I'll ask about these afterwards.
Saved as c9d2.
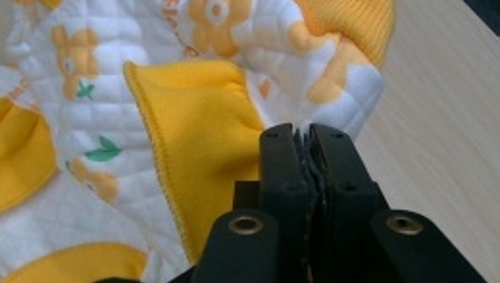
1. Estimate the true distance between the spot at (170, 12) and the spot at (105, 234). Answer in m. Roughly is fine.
Roughly 0.12 metres
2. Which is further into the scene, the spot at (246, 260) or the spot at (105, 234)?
The spot at (105, 234)
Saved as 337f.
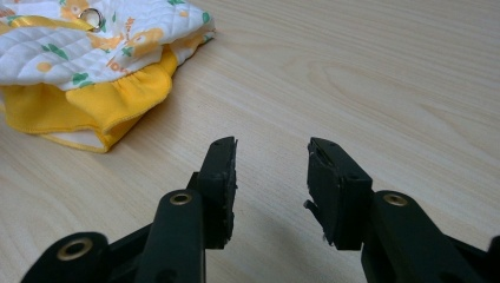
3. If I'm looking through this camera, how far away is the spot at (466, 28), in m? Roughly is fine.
Roughly 0.22 metres
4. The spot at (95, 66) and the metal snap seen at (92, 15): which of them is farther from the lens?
The metal snap seen at (92, 15)
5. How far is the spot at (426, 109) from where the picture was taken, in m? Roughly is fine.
Roughly 0.17 metres
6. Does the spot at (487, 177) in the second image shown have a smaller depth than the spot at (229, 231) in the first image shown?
Nope
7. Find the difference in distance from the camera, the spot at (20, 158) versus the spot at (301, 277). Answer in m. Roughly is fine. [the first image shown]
Roughly 0.15 metres
